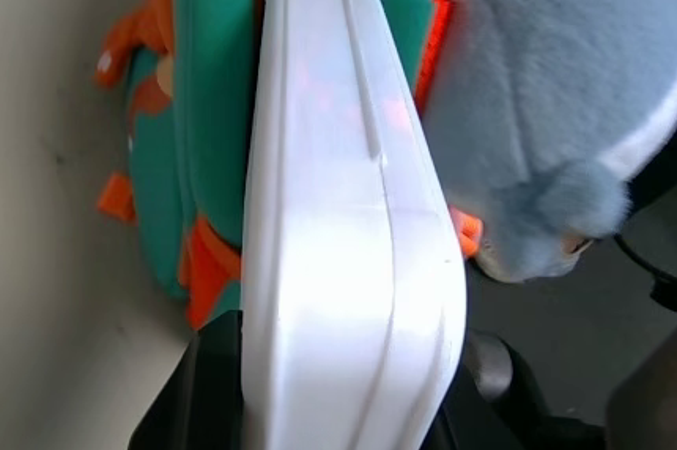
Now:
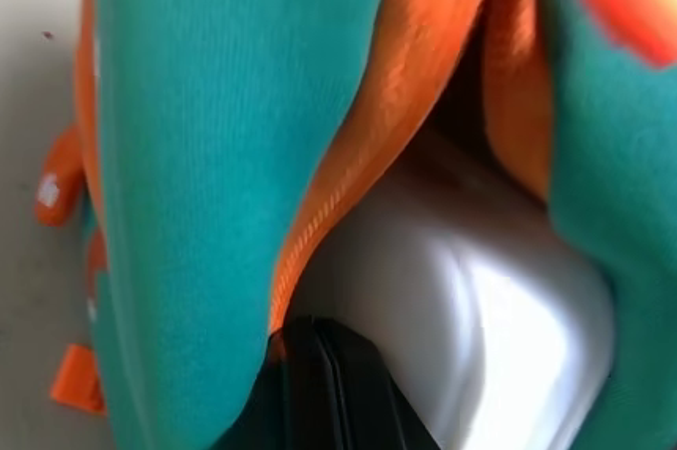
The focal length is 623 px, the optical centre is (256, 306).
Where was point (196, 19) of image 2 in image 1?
out of view
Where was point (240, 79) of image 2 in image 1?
out of view
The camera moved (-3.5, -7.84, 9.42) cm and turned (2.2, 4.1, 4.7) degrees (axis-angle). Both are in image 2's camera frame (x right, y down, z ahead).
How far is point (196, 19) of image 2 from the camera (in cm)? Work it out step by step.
Match in image 1: out of view, so can't triangulate
Depth by eye ~ 8.3 cm
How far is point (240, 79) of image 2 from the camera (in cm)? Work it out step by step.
Match in image 1: out of view, so can't triangulate
Depth by eye ~ 8.5 cm
